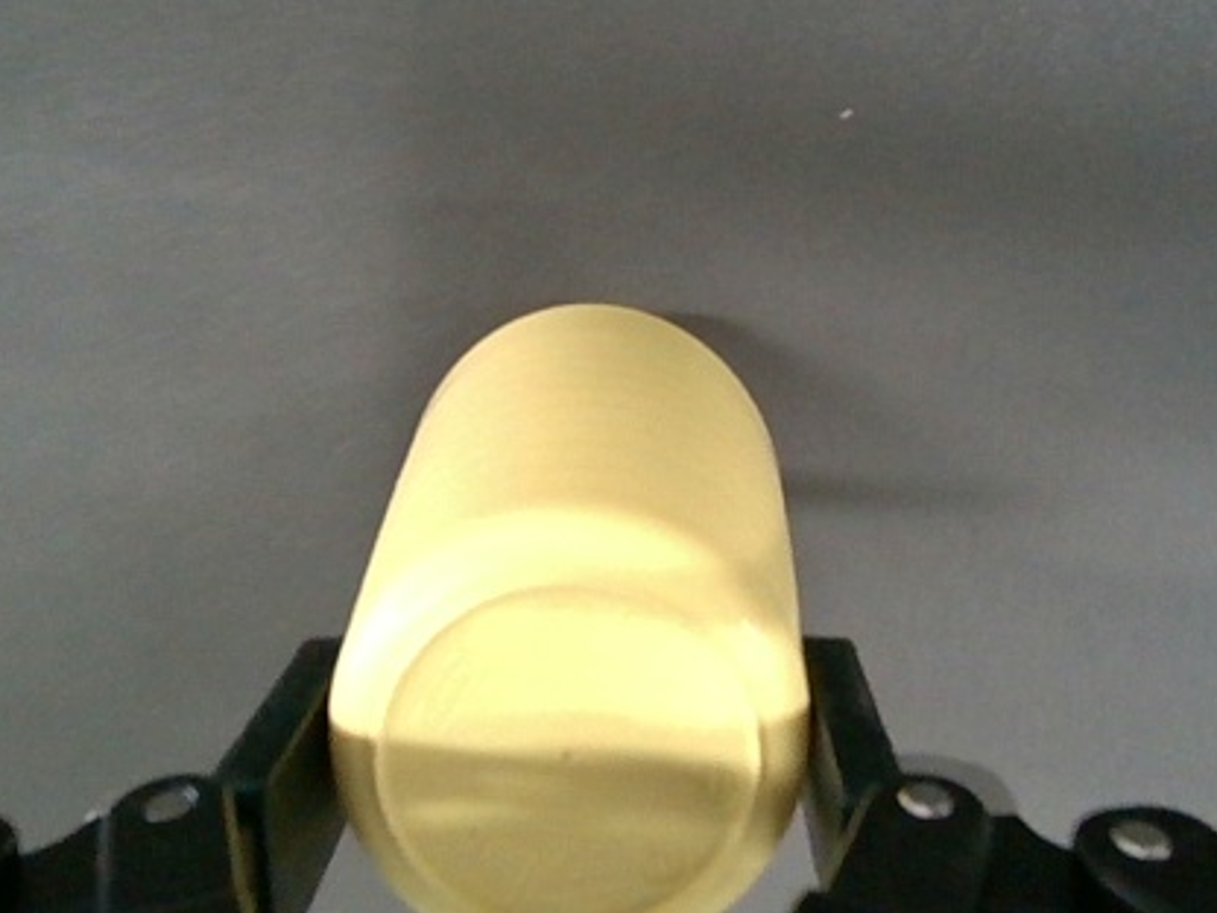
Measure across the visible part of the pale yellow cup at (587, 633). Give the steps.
True size ≈ 5.3 cm
Edge pixels: (349, 633), (797, 633)
Size in pixels = 797 − 349 = 448 px
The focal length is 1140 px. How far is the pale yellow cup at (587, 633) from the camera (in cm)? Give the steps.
Distance from the camera = focal length × true size / size in pixels = 1140 × 5.3 / 448 = 13.5 cm
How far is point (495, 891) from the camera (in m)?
0.13
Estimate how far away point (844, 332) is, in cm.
22.7
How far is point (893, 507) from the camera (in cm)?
23.2
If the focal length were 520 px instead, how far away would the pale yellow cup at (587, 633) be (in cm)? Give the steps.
Distance from the camera = focal length × true size / size in pixels = 520 × 5.3 / 448 = 6.2 cm
